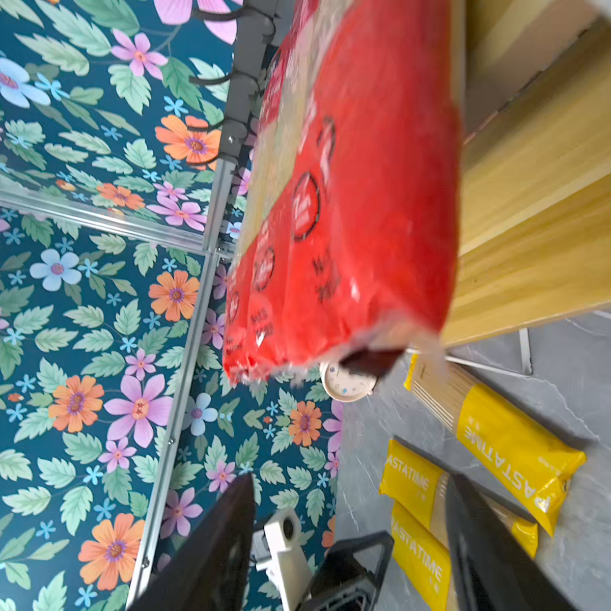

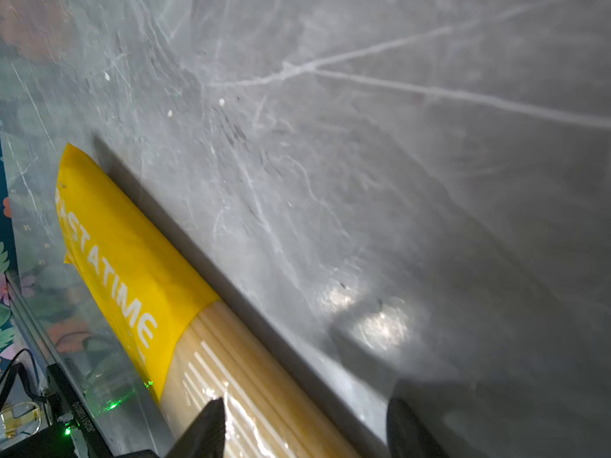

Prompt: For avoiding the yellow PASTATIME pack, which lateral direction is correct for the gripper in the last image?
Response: right

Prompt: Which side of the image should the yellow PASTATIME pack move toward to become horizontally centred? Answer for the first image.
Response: left

